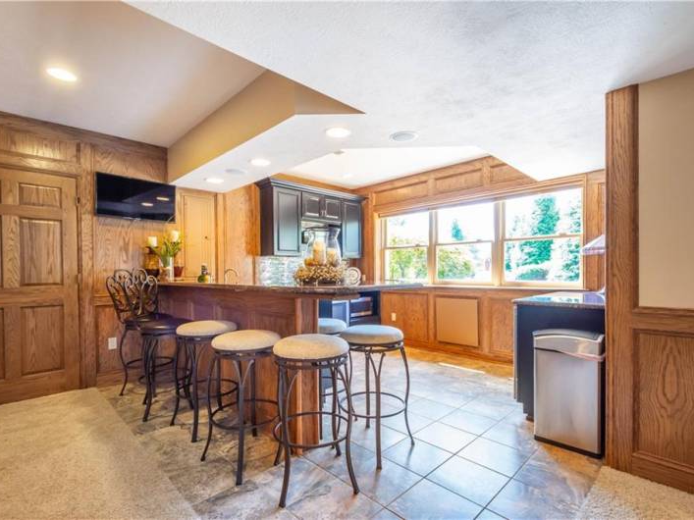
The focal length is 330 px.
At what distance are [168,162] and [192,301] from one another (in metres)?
1.74

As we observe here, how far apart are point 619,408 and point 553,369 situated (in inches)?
15.3

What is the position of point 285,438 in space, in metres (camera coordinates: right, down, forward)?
(-0.31, 0.89, 1.64)

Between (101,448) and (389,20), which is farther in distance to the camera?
(101,448)

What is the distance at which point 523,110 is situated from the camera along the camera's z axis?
6.91 ft

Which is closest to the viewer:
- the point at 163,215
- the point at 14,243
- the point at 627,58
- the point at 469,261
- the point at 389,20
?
the point at 389,20

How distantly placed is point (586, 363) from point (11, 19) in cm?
392

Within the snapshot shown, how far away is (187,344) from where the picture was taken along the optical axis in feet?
7.72

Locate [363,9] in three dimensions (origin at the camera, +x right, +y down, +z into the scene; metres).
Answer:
(0.06, -0.96, 1.26)

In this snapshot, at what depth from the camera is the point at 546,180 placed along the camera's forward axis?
381 centimetres

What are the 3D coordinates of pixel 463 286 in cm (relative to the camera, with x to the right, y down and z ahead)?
(163, 36, 457)

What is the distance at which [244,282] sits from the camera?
14.9 ft

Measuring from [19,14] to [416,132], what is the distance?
7.99 ft

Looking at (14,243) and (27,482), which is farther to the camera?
(14,243)

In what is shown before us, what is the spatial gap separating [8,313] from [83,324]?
549 mm

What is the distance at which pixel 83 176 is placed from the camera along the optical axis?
10.9 feet

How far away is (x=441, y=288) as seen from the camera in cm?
465

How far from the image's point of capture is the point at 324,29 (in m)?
1.38

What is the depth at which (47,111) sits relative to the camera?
9.48 ft

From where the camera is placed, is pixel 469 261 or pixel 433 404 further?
pixel 469 261

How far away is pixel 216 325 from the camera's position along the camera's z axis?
7.72 feet

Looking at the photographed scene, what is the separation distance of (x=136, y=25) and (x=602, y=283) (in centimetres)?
452

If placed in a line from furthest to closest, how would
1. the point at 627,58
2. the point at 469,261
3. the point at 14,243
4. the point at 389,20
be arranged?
1. the point at 469,261
2. the point at 14,243
3. the point at 627,58
4. the point at 389,20
